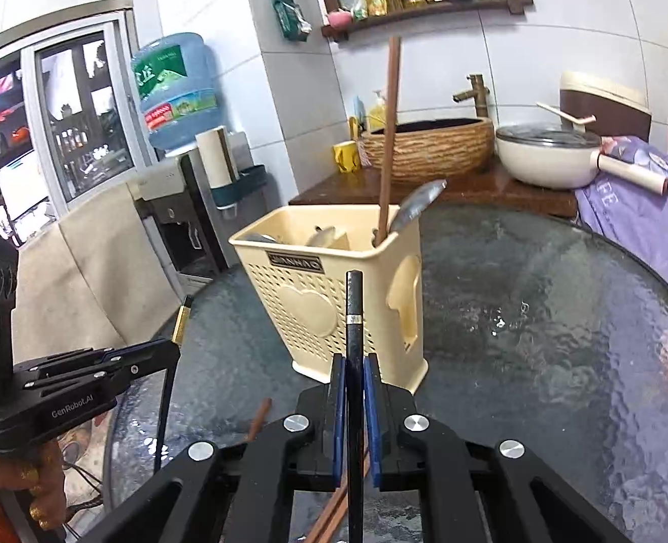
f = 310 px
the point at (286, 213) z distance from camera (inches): 11.4
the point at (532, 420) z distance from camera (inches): 7.6
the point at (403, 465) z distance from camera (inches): 2.4
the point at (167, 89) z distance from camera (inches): 28.7
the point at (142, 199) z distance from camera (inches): 38.2
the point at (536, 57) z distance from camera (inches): 26.6
